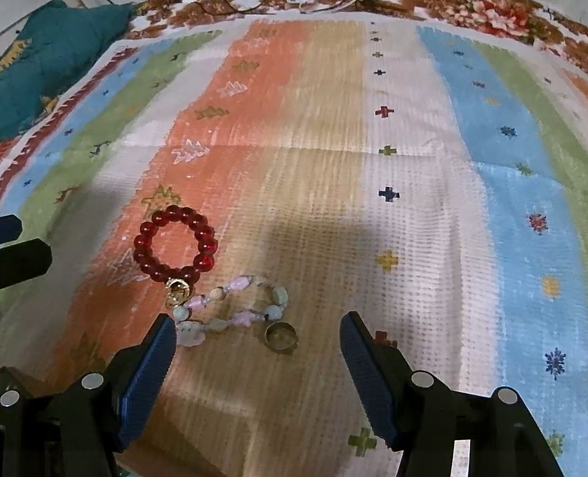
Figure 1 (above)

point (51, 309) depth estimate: 19.5 cm
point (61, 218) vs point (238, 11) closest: point (61, 218)
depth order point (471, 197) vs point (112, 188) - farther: point (112, 188)
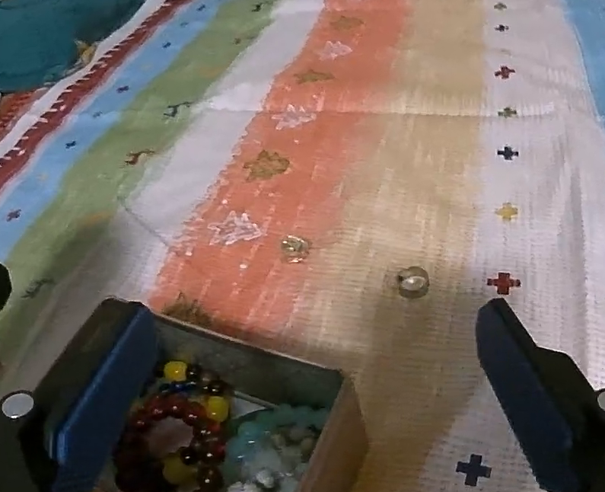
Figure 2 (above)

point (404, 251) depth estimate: 29.2 cm
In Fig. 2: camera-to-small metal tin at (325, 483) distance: 16.5 cm
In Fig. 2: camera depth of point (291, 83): 45.5 cm
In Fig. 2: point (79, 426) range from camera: 7.5 cm
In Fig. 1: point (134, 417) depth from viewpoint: 6.5 cm
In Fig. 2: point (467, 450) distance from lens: 19.8 cm
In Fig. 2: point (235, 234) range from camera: 33.5 cm
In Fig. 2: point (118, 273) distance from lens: 33.2 cm
